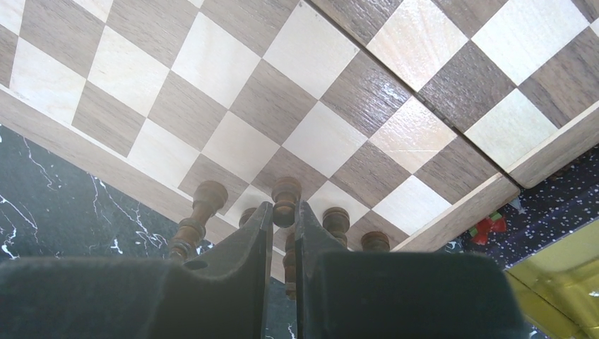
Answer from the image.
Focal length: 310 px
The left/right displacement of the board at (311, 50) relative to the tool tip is 1.3 centimeters to the right.
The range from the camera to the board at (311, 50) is 12.8 centimeters.
